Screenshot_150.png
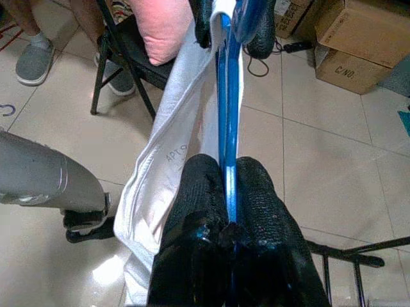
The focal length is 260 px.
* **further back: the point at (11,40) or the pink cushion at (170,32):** The point at (11,40)
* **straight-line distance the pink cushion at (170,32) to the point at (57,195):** 54.2 centimeters
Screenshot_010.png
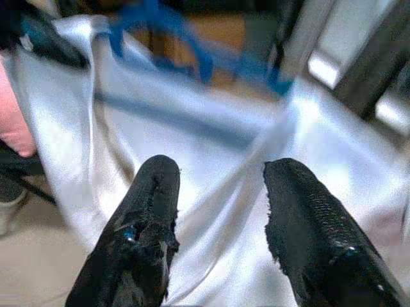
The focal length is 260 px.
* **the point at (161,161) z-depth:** 9.1 centimeters
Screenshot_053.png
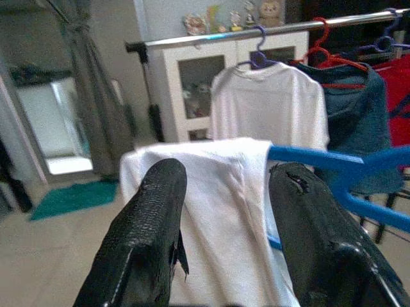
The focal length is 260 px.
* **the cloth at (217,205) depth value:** 19.2 centimeters
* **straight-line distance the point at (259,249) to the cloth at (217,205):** 4.3 centimeters
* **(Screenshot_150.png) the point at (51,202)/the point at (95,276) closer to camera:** The point at (51,202)
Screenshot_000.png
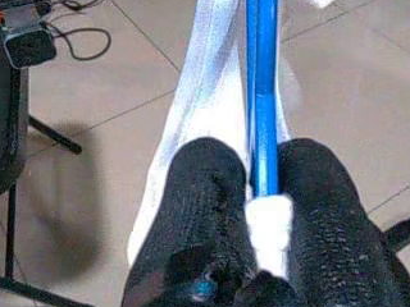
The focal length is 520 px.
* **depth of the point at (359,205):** 8.2 centimeters
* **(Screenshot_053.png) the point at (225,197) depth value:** 19.2 centimeters
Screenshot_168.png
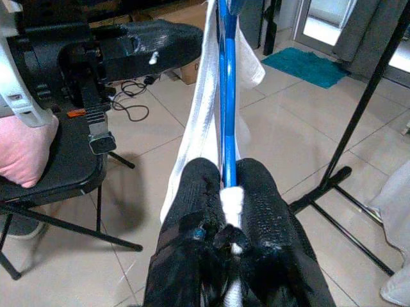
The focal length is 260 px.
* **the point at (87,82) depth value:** 14.6 centimeters
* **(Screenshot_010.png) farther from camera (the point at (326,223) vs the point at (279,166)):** The point at (279,166)
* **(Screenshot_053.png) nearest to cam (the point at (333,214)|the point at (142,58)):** The point at (333,214)
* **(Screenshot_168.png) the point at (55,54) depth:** 13.2 centimeters
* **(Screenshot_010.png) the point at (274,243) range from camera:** 8.2 centimeters
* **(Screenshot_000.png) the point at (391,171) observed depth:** 107.2 centimeters
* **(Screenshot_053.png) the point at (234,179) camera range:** 18.8 centimeters
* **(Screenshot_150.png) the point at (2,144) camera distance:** 30.1 centimeters
